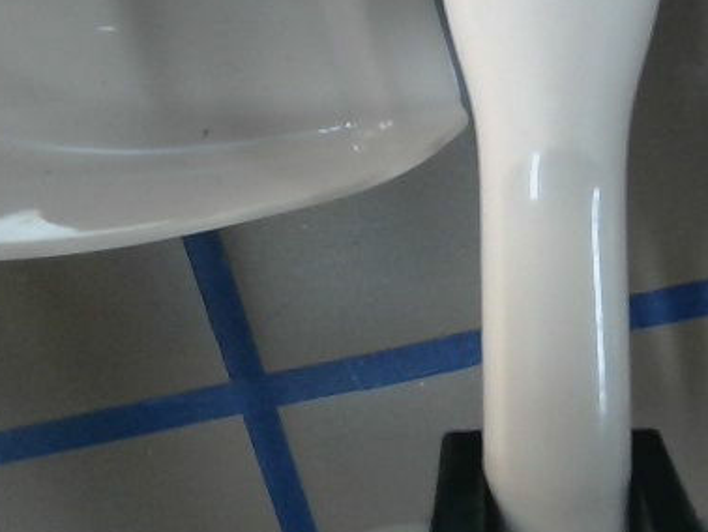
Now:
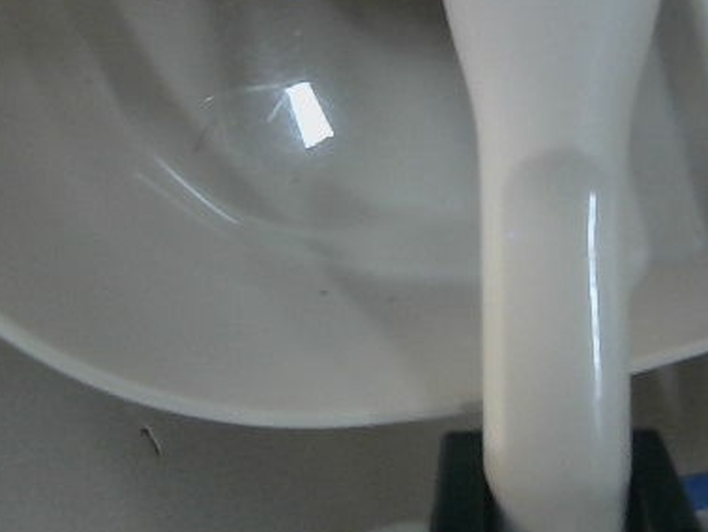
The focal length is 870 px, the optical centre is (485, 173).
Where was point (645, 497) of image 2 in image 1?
on the gripper
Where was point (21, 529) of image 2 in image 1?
out of view
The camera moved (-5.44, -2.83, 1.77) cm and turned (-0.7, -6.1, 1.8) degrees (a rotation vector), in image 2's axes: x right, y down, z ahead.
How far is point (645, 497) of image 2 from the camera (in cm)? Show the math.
Match in image 1: it moves with the camera, so can't triangulate
Estimated depth ≈ 13.3 cm
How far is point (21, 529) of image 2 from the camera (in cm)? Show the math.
Match in image 1: out of view, so can't triangulate
Estimated depth ≈ 24.6 cm
